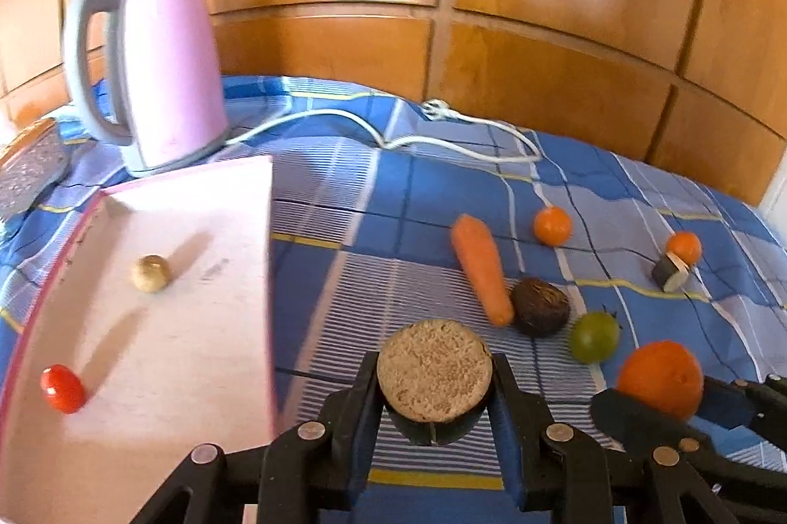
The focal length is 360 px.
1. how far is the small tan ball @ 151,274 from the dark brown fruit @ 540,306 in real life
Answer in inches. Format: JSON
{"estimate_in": 9.7}
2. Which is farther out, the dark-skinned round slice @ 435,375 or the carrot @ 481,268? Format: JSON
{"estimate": "carrot"}
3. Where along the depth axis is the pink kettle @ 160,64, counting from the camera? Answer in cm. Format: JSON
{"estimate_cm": 23.3}
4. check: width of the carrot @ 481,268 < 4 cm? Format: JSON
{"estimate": true}
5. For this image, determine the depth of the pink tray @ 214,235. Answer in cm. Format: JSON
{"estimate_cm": 23.9}
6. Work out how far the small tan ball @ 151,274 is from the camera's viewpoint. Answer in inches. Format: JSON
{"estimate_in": 7.0}
